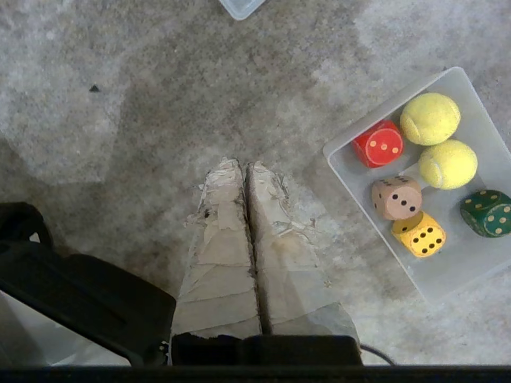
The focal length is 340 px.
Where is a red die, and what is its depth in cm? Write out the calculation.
Location: (378, 144)
Opposite edges: (369, 130), (391, 162)
Apparent span = √((391 − 369)² + (162 − 130)²) = 39 px
Actual span ≈ 5.0 cm
Depth = focal length × actual span ÷ apparent span = 340 × 5.0 ÷ 39 = 43.6 cm
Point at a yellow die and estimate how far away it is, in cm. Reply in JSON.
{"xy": [420, 234], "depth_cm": 45.4}
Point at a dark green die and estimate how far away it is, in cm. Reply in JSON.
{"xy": [491, 214], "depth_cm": 44.2}
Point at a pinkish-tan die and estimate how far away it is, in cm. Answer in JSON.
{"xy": [397, 198], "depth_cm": 44.2}
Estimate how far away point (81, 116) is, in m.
0.489
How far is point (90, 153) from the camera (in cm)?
50.3
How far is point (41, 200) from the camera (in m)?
0.529
